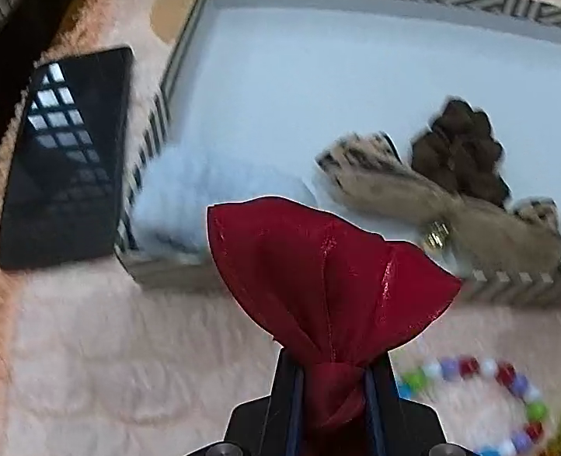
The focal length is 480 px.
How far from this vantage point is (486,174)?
0.23 meters

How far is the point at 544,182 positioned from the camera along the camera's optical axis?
0.823ft

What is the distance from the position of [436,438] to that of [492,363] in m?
0.14

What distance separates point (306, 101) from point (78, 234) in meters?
0.15

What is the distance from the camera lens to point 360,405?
0.319ft

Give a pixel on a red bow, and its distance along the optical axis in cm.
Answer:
[329,281], 10.9 cm

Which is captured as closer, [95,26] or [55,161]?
[55,161]

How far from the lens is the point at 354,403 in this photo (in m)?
0.10

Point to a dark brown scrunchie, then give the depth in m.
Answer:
[461,145], 0.236 m

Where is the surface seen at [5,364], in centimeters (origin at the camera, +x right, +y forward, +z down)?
(-14.0, 20.5, 6.6)

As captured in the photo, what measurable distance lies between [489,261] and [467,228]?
1.9 cm

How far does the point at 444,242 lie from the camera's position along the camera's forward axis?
21.9 centimetres

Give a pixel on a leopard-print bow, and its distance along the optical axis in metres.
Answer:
(415, 200), 0.213 metres

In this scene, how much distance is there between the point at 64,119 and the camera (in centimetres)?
27.3

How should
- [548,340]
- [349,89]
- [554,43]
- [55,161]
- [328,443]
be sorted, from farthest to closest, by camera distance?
1. [554,43]
2. [349,89]
3. [55,161]
4. [548,340]
5. [328,443]

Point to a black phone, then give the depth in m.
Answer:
(65, 157), 0.259 m

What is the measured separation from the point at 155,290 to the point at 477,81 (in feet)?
0.78

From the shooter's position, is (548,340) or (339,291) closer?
(339,291)

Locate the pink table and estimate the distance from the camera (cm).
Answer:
(151, 359), 20.9 cm

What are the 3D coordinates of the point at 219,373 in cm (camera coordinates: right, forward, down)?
(-2.8, 20.6, 6.4)

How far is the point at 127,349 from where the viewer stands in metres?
0.21

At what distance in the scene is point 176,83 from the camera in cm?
26.3

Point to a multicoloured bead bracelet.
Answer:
(481, 405)
